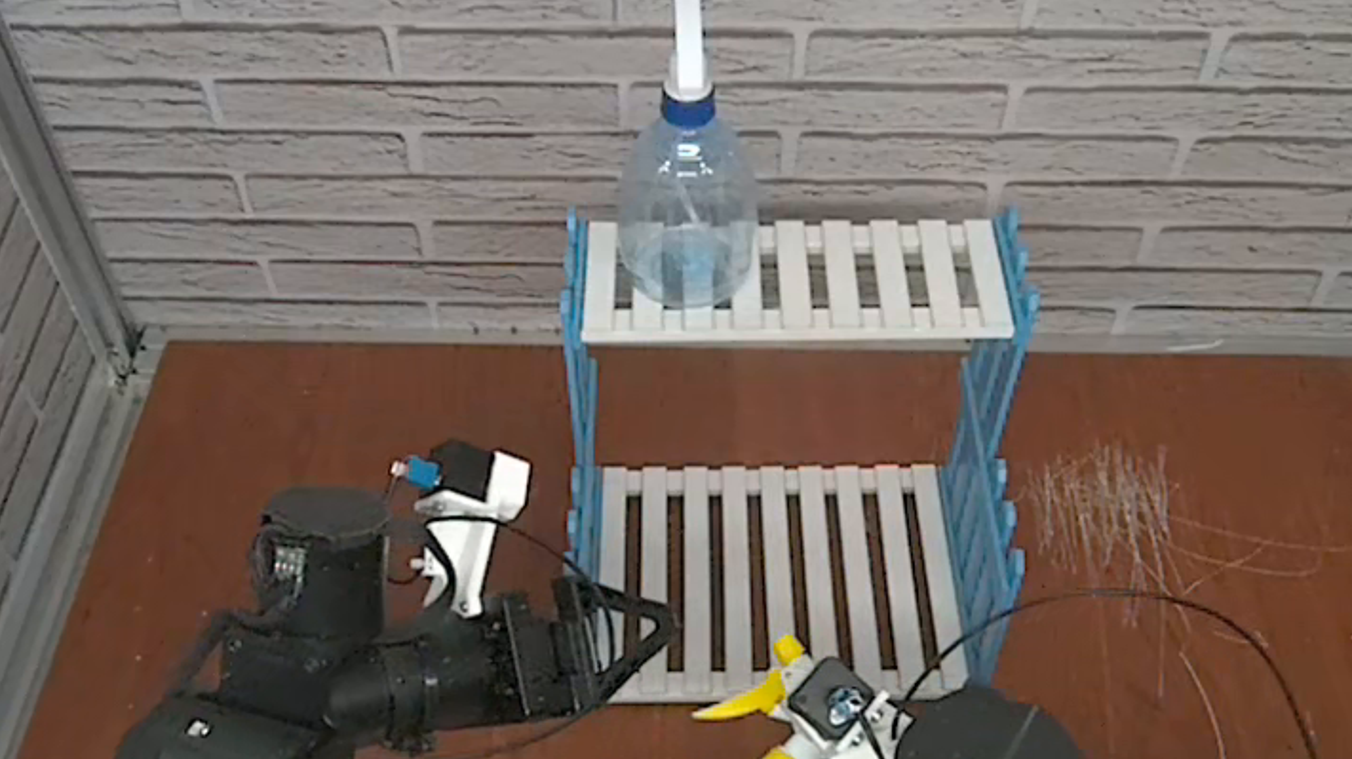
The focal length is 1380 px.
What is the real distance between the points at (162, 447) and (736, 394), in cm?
49.0
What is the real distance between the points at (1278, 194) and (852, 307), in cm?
49.1
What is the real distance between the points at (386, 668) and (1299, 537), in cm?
77.9
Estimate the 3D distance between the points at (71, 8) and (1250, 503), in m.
0.993
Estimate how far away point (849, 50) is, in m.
1.043
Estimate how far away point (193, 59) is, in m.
1.052
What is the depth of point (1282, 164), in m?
1.123
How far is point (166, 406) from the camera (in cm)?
119.1
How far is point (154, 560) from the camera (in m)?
1.078
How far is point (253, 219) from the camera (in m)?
1.172
